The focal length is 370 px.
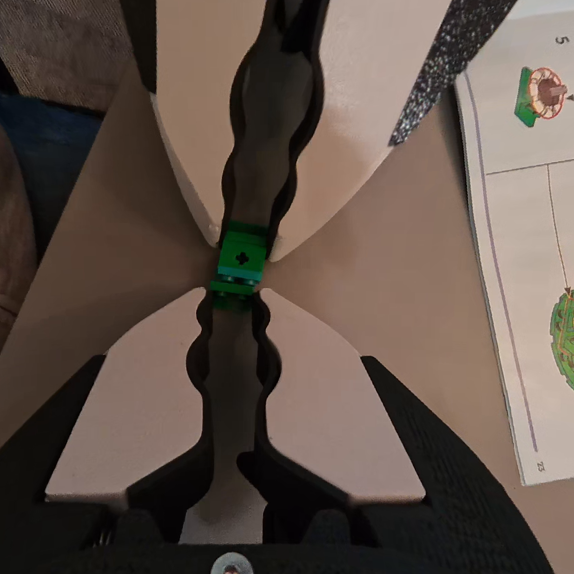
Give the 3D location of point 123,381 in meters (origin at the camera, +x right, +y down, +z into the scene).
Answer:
(-0.038, 0.022, 0.081)

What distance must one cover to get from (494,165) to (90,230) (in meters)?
0.165

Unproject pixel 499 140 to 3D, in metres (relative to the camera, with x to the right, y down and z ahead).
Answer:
(0.084, -0.058, 0.173)

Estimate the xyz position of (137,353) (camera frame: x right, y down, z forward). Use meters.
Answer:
(-0.039, 0.017, 0.090)

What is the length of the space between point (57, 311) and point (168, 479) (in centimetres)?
10.0

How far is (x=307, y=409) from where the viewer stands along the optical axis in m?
0.079

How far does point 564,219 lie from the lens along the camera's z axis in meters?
0.176

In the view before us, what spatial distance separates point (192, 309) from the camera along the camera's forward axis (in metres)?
0.110

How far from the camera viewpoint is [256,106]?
0.159 meters

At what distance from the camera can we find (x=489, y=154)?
172mm

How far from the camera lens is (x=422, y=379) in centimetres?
15.6

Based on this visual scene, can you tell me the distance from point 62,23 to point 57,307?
3.363 ft

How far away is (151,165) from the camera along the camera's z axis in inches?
5.78

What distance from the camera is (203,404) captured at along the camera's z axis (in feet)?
0.254

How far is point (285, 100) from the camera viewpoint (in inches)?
6.35
